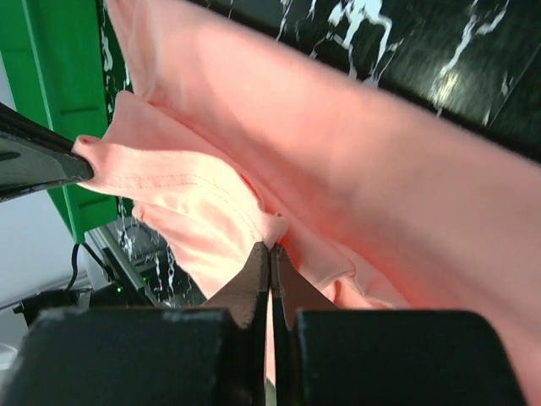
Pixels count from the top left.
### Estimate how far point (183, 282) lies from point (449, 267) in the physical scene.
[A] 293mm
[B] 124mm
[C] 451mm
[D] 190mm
A

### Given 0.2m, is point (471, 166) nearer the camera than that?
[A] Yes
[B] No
A

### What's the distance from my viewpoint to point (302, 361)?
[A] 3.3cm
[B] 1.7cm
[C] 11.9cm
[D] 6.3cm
A

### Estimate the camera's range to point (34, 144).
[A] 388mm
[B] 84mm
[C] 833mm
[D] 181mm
D

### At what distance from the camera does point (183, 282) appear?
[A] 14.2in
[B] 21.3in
A

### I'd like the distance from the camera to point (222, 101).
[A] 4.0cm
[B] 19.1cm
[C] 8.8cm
B

